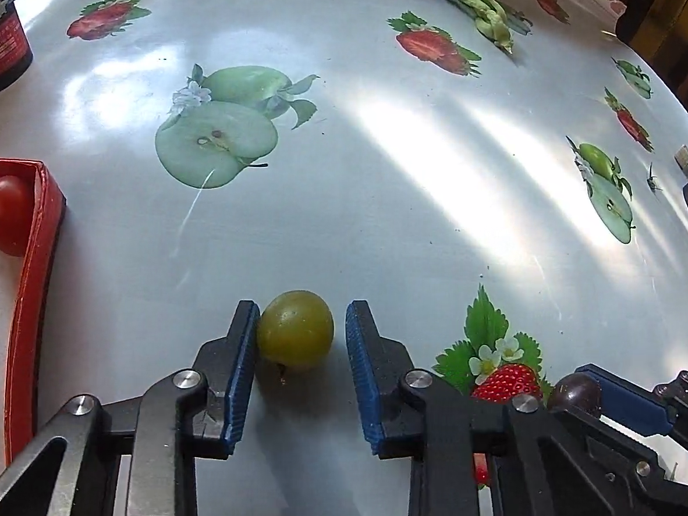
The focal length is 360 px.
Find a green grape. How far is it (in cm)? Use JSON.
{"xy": [297, 330], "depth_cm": 10.8}
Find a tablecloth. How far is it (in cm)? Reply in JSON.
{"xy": [378, 187], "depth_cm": 16.7}
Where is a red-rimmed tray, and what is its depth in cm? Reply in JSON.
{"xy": [35, 256], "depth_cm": 10.3}
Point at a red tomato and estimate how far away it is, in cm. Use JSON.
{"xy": [7, 216], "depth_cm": 10.8}
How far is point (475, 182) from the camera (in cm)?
17.7
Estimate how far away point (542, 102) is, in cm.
23.4
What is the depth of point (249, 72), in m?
0.20
